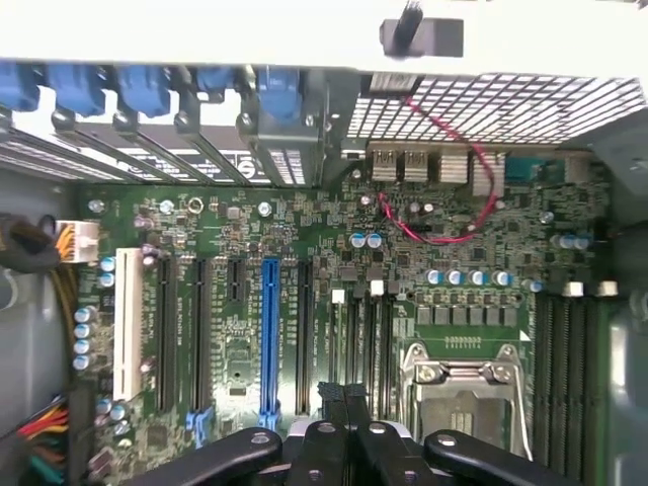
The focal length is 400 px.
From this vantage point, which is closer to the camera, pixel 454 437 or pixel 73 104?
pixel 454 437

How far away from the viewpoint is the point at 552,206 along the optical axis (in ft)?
0.798

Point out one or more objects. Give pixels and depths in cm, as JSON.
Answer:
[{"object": "motherboard", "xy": [304, 253], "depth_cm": 23.9}, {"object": "CPU socket", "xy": [463, 389], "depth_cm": 23.4}]

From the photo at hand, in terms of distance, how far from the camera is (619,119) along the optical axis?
0.164 m

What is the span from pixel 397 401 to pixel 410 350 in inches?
1.23

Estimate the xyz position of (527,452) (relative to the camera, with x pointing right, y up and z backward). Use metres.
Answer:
(0.123, -0.123, -0.237)

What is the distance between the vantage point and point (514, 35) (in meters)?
0.090

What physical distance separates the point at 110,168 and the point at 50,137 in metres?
0.055

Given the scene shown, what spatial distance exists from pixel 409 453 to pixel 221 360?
17.2 cm

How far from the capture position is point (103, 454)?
231 mm

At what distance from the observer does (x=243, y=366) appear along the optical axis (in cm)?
23.8

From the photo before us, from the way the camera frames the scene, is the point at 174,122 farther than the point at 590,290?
No

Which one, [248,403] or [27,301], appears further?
[248,403]

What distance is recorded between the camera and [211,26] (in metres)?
0.089

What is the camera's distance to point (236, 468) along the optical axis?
0.082 meters

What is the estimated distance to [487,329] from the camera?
0.241 meters

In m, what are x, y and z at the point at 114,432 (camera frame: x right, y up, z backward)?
(-0.124, -0.110, -0.234)

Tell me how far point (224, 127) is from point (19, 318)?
0.159m
